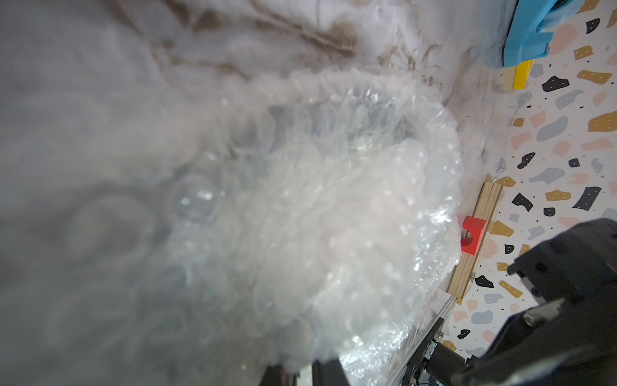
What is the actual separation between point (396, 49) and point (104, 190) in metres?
0.137

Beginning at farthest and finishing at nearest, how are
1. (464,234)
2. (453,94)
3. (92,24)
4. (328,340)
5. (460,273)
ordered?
(460,273) → (464,234) → (453,94) → (328,340) → (92,24)

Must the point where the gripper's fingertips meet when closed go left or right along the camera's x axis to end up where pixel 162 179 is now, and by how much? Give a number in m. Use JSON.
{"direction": "left", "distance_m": 0.038}

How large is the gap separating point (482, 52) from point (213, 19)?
0.277m

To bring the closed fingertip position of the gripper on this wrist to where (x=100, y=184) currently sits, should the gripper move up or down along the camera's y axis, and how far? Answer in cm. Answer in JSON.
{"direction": "up", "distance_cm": 5.3}

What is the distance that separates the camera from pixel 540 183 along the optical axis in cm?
53.4

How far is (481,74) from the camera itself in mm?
234

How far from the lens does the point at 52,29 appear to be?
40mm

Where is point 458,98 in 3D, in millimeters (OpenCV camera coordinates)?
(145, -86, 203)

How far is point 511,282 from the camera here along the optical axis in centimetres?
58.0

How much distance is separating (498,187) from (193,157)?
1.844ft

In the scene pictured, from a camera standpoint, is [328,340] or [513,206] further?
[513,206]

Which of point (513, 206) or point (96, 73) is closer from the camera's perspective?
point (96, 73)

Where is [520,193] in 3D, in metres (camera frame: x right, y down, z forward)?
(0.559, -0.009, 0.559)

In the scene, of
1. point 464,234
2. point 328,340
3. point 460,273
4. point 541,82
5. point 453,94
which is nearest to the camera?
point 328,340

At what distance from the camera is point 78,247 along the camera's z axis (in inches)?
1.96

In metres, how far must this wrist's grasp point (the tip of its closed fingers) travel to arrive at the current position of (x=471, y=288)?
0.767

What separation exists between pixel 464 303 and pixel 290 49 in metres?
0.843

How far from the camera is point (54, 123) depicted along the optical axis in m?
0.043

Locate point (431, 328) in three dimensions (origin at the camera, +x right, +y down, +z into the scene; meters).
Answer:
(0.271, 0.264, 0.462)

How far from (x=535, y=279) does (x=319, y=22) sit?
19.1 cm

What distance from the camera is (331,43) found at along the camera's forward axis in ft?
0.279

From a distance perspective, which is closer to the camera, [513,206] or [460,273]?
[460,273]

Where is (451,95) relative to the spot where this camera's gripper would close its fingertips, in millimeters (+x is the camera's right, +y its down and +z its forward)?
(129, -134, 94)

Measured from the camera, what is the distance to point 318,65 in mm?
83

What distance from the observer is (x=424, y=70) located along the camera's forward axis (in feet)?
0.472

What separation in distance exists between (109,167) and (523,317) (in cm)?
21.3
